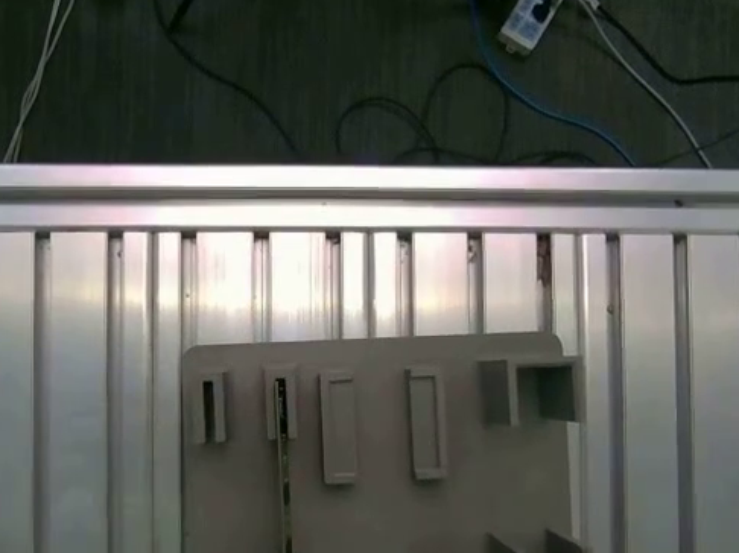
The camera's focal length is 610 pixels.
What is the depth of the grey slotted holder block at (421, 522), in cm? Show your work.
Actual span ≈ 20.7 cm
Edge pixels: (186, 527), (569, 520)
Span in the image = √((569 - 186)² + (527 - 520)²) = 383 px
Distance from the camera = focal length · actual span / span in the image = 610 · 20.7 / 383 = 33.0 cm
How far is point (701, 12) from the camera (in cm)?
122.0
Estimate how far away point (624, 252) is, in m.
0.340
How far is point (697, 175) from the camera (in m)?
0.342
